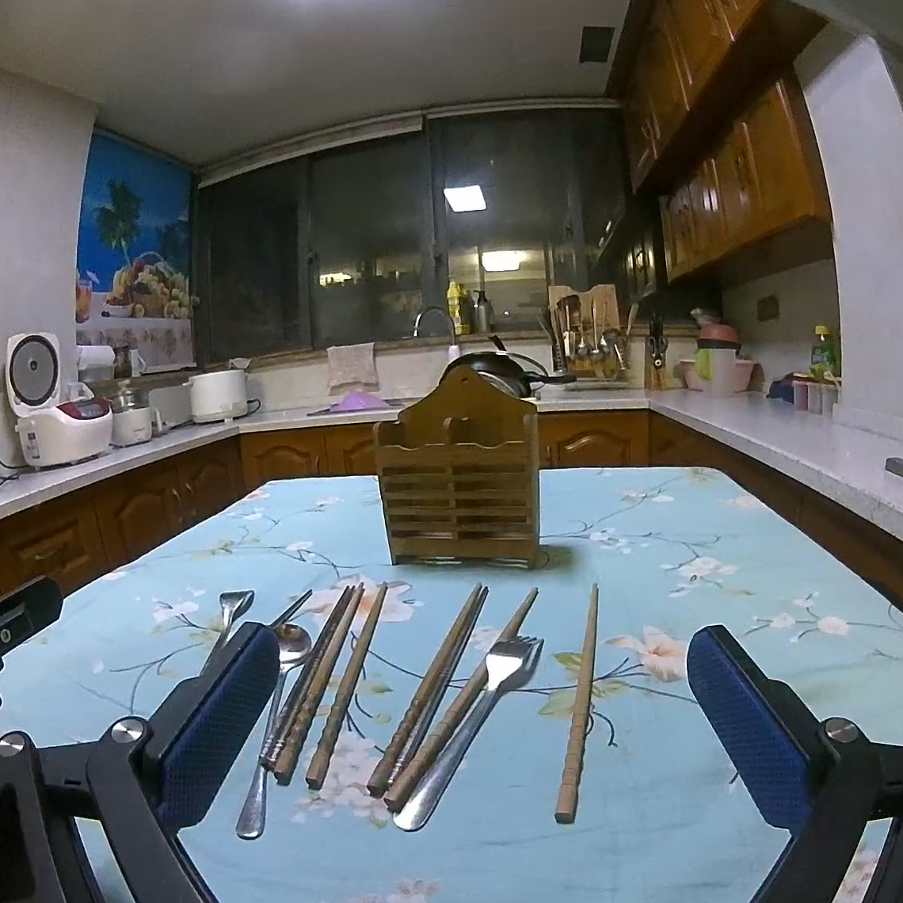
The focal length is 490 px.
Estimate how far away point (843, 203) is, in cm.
64.2
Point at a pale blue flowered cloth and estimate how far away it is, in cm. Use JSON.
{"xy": [667, 851], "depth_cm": 13.9}
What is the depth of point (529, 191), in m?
1.843
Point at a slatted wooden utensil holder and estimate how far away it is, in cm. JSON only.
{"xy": [455, 458], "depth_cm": 41.1}
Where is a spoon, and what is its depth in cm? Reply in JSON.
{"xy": [293, 640], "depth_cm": 30.3}
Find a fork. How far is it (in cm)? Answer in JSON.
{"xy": [512, 661], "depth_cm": 28.5}
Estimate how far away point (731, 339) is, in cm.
152.2
